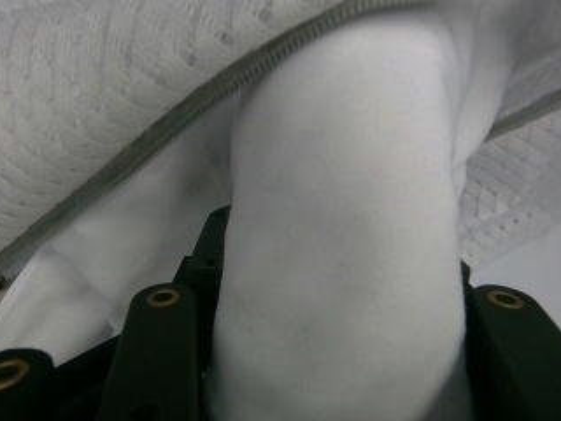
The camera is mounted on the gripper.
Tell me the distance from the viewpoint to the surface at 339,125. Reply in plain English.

The surface at 339,125 lies at roughly 64 mm from the camera.

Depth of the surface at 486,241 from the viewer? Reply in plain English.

The z-distance from the camera to the surface at 486,241 is 184 mm.

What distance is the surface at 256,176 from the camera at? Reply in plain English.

In this image, the depth of the surface at 256,176 is roughly 70 mm.

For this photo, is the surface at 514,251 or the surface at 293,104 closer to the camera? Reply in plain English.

In the comparison between the surface at 514,251 and the surface at 293,104, the closer to the camera is the surface at 293,104.

